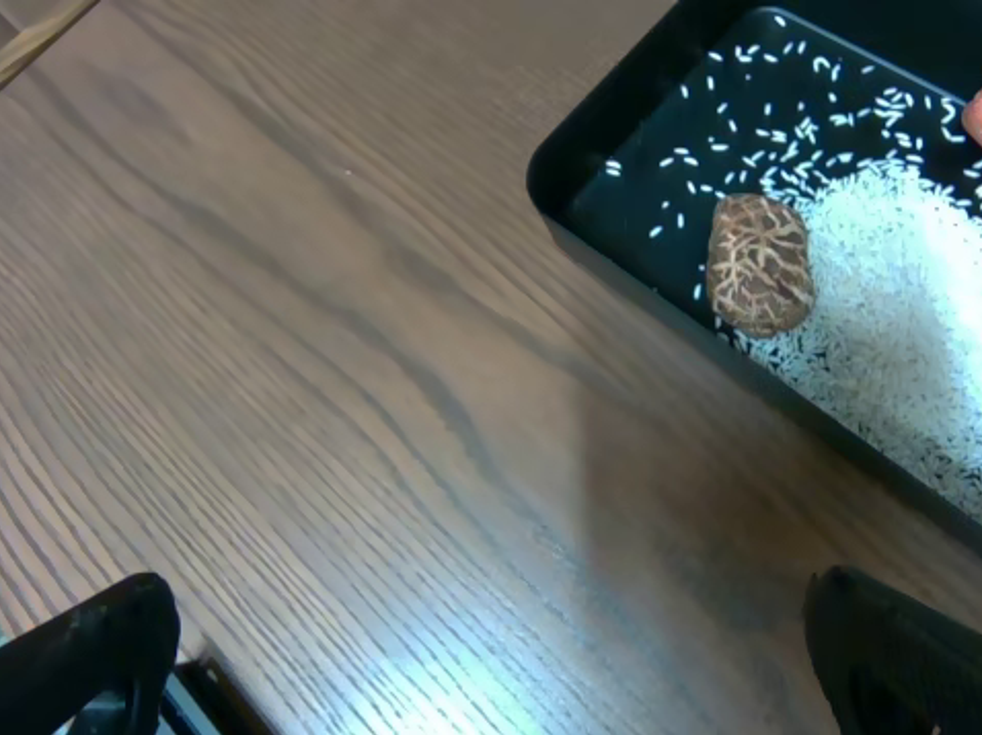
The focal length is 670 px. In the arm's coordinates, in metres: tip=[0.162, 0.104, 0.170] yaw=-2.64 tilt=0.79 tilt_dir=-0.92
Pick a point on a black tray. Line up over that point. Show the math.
Black tray: at (946, 44)
Where the gripper would land: (552, 598)
Gap right in the picture ≈ 0.175 m
Gap up in the picture ≈ 0.229 m
Picture right, in the arm's axes = (cos(yaw), sin(yaw)) = (cos(-2.64), sin(-2.64)) = (-0.877, -0.481)
Picture up, in the arm's axes = (-sin(yaw), cos(yaw)) = (0.481, -0.877)
Move = gap right * picture right + gap up * picture up = 0.175 * (-0.877, -0.481) + 0.229 * (0.481, -0.877) = (-0.043, -0.285) m
Goal = tip + move = (0.162, 0.104) + (-0.043, -0.285) = (0.119, -0.181) m
Distance to move = sqrt((-0.043)^2 + (-0.285)^2) = 0.288 m
Already lined up (within 0.02 m)? 0.288 >= 0.02, so no
